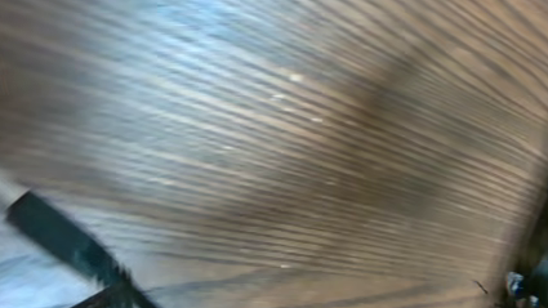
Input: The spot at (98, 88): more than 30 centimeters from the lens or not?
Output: No
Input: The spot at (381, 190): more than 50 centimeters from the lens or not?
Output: No
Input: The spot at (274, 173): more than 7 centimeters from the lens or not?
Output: Yes
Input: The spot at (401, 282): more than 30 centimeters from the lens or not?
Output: No
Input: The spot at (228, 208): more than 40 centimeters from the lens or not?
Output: No
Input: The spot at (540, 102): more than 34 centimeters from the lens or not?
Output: No
